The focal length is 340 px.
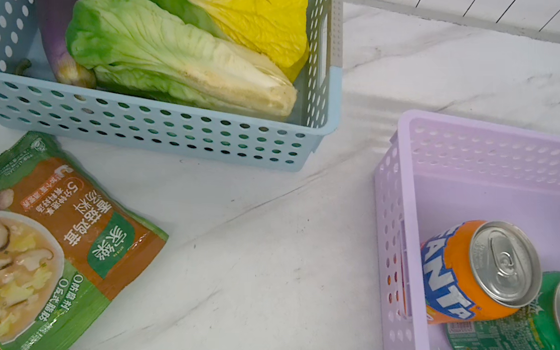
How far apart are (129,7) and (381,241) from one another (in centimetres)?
27.0

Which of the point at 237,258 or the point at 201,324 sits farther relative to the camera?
the point at 237,258

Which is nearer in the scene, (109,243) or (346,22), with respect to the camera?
(109,243)

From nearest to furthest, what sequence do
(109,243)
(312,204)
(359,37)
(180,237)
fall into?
1. (109,243)
2. (180,237)
3. (312,204)
4. (359,37)

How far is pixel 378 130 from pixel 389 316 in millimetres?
186

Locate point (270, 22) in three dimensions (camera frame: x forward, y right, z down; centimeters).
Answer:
(29.3, -0.7, -11.4)

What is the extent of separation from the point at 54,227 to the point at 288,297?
191mm

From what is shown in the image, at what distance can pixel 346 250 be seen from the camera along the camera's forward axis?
31.3 centimetres

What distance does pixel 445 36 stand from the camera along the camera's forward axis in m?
0.454

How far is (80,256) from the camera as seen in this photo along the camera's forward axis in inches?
9.99

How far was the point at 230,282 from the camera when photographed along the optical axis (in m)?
0.282

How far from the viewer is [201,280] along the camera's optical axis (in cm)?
27.9

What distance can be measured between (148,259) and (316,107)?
0.183 metres

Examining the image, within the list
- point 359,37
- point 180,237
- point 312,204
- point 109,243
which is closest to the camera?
point 109,243

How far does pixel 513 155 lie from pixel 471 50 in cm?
18.4

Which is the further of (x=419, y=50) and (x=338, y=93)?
(x=419, y=50)

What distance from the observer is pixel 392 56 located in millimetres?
421

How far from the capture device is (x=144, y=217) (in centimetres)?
29.1

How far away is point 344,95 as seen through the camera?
0.385m

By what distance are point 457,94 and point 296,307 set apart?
1.025ft

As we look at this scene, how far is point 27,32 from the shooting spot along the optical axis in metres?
0.327

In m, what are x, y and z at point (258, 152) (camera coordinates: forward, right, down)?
(0.299, -0.017, -0.016)

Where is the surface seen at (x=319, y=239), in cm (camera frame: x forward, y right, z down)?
(31.3, 3.8, 5.8)
